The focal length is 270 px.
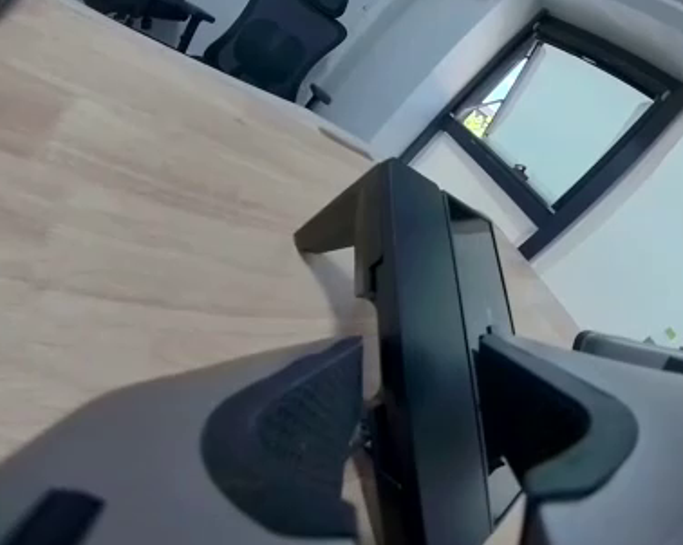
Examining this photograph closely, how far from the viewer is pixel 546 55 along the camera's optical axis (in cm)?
90.4

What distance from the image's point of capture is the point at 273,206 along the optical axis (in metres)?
0.214

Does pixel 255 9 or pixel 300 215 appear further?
pixel 255 9

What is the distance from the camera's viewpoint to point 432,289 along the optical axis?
0.357ft

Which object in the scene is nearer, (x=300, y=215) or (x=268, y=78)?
(x=300, y=215)

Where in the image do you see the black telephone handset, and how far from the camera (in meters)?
(427, 341), 0.102 meters

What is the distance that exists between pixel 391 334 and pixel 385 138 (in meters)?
1.433

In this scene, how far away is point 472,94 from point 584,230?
0.933 m

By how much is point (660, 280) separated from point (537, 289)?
2.145 ft

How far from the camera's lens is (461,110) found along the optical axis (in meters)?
1.214

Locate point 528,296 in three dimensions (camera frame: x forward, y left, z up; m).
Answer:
(0.485, -0.377, -0.068)

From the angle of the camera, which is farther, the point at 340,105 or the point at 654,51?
the point at 340,105

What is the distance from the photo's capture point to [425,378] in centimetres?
9.9

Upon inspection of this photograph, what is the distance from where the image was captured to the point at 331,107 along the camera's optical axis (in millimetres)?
1659

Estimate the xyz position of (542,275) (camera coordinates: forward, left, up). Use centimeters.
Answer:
(95.5, -83.0, -5.0)

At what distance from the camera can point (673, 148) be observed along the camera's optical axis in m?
0.471

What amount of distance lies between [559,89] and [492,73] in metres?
0.388

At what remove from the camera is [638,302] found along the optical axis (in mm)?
661
